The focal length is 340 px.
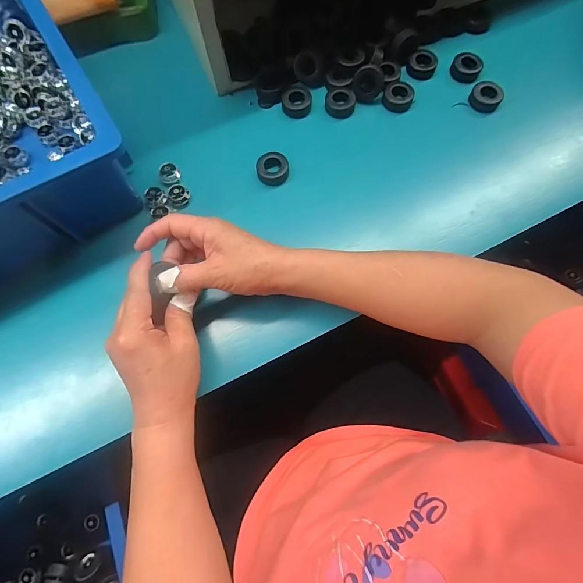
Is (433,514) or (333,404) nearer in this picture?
(433,514)

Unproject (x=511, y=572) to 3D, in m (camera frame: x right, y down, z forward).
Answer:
(0.116, 0.148, 0.181)

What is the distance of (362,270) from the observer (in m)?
0.307

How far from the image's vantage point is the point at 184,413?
288mm

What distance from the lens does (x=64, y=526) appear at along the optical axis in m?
0.511

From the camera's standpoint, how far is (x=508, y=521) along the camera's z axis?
20.4cm

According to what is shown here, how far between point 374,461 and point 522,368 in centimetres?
18.0

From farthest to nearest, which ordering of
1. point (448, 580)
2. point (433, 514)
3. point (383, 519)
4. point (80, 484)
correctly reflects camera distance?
point (80, 484)
point (383, 519)
point (433, 514)
point (448, 580)

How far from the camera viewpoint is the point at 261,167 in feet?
1.344

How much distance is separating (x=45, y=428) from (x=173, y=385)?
0.156 meters

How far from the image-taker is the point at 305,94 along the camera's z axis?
0.451 metres

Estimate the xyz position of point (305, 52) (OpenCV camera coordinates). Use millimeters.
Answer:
(19, -317, 458)

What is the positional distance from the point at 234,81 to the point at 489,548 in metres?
0.535

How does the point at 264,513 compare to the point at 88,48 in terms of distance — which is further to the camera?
the point at 88,48

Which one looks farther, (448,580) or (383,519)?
(383,519)

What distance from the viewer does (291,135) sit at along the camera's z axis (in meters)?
0.462

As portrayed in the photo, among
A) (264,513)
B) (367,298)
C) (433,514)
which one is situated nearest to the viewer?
(433,514)

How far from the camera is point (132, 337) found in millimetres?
274

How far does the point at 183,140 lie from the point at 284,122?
13.6 cm

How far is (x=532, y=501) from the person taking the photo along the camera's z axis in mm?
203

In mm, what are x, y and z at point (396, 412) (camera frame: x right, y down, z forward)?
(148, 171, 487)

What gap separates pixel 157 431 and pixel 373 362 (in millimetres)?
328

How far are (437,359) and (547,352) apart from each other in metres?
0.405
